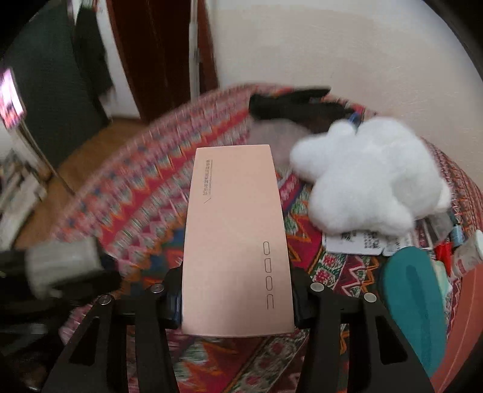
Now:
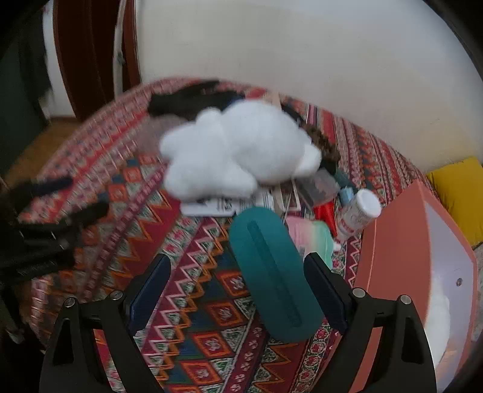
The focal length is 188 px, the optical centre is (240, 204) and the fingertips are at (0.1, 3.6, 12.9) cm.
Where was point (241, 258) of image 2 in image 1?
[396, 307]
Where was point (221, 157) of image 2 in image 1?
[383, 185]
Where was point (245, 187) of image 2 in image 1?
[406, 223]
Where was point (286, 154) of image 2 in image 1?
[436, 187]
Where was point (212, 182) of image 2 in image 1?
[375, 214]
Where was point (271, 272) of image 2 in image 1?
[423, 324]
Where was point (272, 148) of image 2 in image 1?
[428, 180]
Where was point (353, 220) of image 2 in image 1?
[470, 262]
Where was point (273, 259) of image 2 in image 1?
[426, 308]
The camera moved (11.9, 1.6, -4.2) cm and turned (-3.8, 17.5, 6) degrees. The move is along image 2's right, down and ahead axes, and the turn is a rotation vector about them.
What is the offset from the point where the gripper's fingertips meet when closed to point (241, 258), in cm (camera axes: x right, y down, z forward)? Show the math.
In image 1: (396, 307)
Lens distortion: too large to triangulate
Depth ~ 20.7 cm
Right of the camera ~ 0.1 cm
Down from the camera ~ 6.1 cm
Offset = (right, down, depth) - fingertips = (0.1, 6.1, 20.7) - (0.1, 3.6, 12.9) = (0.0, 2.5, 7.8) cm
Is that point where the fingertips would close? no
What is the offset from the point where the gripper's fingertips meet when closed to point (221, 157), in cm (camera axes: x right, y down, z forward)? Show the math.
In image 1: (383, 185)
Lens distortion: too large to triangulate
Depth ~ 23.0 cm
Right of the camera ~ -2.4 cm
Down from the camera ~ -5.9 cm
Offset = (right, down, depth) - fingertips = (-2.4, -5.9, 23.0) - (0.1, 3.6, 12.9) = (-2.5, -9.5, 10.1) cm
Is that point where the fingertips would close? no
